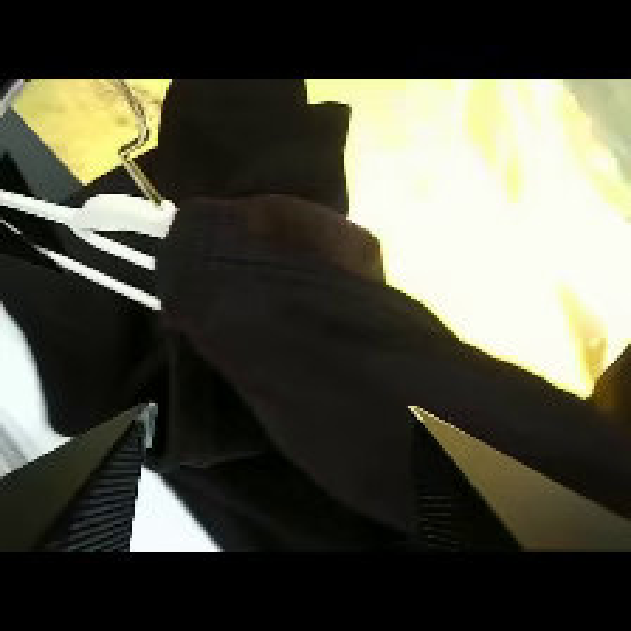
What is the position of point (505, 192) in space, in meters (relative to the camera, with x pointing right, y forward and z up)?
(0.183, 0.511, 0.124)

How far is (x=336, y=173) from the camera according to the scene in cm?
52.7

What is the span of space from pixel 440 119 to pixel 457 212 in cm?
8.0

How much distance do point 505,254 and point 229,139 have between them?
242mm

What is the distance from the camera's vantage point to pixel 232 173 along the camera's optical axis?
529 mm

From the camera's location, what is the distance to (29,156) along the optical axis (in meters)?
0.585

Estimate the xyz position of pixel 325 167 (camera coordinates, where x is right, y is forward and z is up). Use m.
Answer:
(0.042, 0.525, 0.149)

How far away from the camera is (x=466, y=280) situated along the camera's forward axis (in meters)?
0.509

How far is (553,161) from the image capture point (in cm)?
50.8

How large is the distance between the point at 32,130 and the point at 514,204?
42.7 centimetres

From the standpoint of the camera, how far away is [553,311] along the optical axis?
1.613 feet

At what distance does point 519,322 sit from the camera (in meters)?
0.496

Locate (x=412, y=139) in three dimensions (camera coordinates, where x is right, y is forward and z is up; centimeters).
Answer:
(11.4, 53.2, 17.3)

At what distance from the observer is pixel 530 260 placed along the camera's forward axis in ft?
1.640

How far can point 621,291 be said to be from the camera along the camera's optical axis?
485mm

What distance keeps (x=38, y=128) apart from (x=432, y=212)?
1.193ft

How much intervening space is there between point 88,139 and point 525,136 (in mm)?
374

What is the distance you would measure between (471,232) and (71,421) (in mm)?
359
